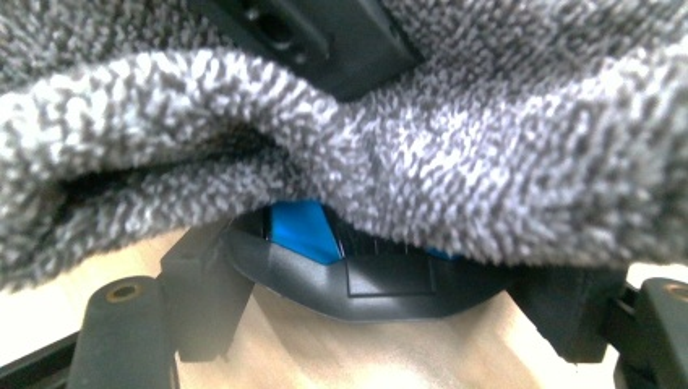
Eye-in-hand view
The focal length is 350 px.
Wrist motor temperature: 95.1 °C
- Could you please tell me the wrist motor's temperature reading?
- The wrist motor temperature reads 95.1 °C.
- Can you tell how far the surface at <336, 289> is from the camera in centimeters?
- approx. 6.9 centimeters
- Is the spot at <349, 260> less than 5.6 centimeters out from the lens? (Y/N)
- N
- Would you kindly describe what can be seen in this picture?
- A fuzzy grey towel-like cloth fills the upper part of the view, with a black plastic piece lying over it at the top. Below the cloth, a black object with bright blue parts peeks out above a pale, light-brown surface. Dark gripper parts are visible at the lower left and lower right.
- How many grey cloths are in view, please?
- There is one grey cloth in view.
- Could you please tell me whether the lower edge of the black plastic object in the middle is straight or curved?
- Its lower edge is curved, bowing downwards in a wide arc.
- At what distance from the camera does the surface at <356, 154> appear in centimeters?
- approx. 5.6 centimeters
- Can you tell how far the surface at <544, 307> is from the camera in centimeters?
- approx. 7.6 centimeters
